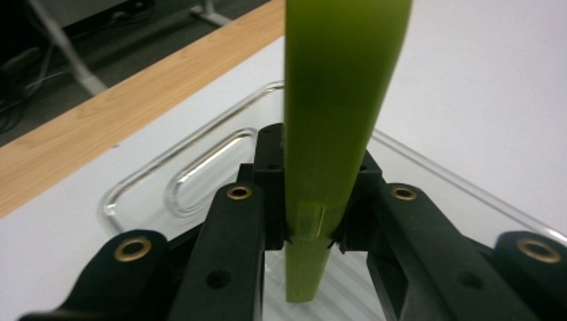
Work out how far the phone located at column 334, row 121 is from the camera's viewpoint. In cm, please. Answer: 5.5
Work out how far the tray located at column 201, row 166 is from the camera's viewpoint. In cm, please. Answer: 20.8
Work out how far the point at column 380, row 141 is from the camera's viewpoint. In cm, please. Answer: 21.7
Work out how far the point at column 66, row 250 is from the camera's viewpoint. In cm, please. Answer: 17.2
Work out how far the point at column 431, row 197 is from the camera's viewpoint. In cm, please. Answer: 18.6
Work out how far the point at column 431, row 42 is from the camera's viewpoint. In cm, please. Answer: 29.8
